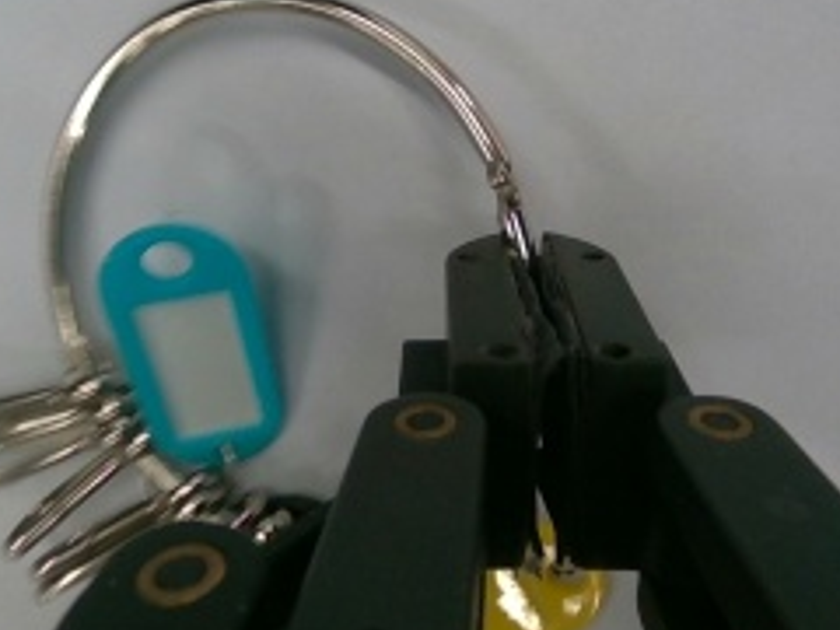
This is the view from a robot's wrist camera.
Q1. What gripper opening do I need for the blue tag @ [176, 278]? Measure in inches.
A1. 1.0 inches

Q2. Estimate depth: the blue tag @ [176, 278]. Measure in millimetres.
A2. 123 millimetres

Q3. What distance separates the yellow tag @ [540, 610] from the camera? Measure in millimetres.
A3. 104 millimetres

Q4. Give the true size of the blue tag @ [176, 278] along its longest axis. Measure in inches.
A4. 1.6 inches

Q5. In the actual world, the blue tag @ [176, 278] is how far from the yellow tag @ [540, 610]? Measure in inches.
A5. 3.0 inches

